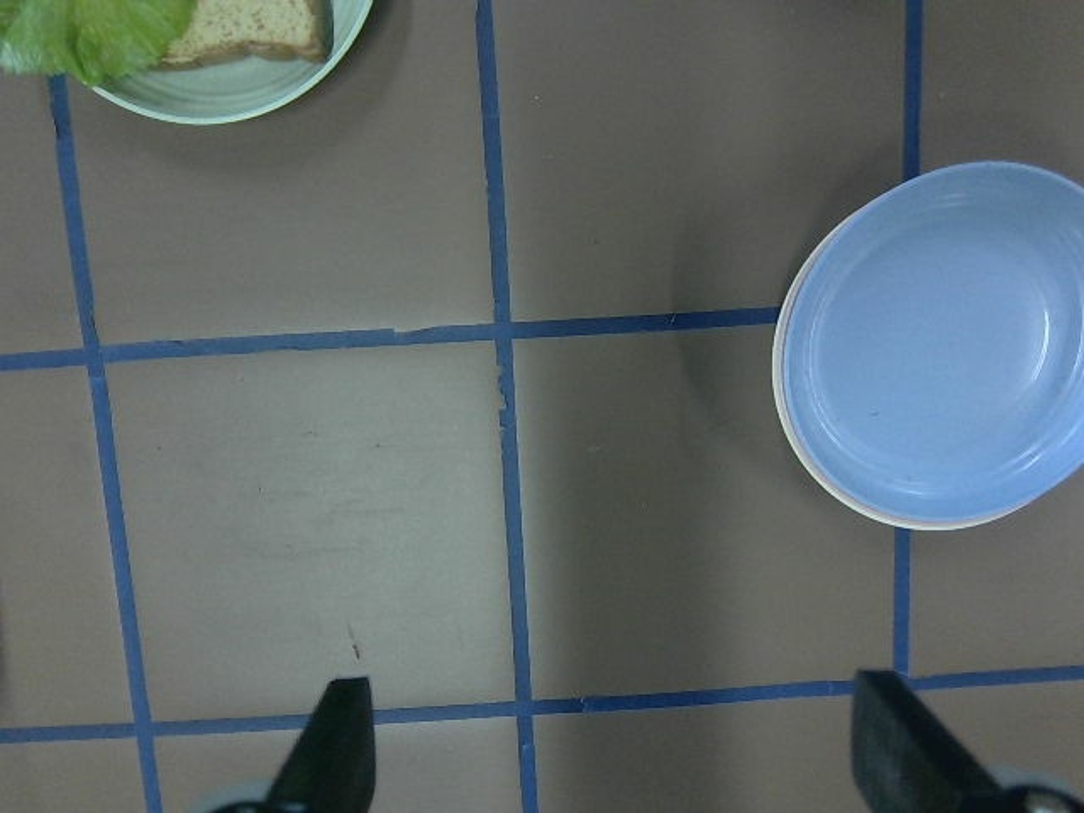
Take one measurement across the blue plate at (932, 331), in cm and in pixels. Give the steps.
Physical size ≈ 20.4 cm
Edges: (929, 173), (929, 527)
Size in pixels = 527 − 173 = 354 px
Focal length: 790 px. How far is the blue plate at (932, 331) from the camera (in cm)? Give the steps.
Depth = focal length × physical size ÷ size in pixels = 790 × 20.4 ÷ 354 = 45.5 cm
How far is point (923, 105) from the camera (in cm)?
45.0
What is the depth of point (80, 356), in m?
0.472
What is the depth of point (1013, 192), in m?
0.439
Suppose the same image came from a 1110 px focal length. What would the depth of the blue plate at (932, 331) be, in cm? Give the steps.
Depth = focal length × physical size ÷ size in pixels = 1110 × 20.4 ÷ 354 = 64.0 cm
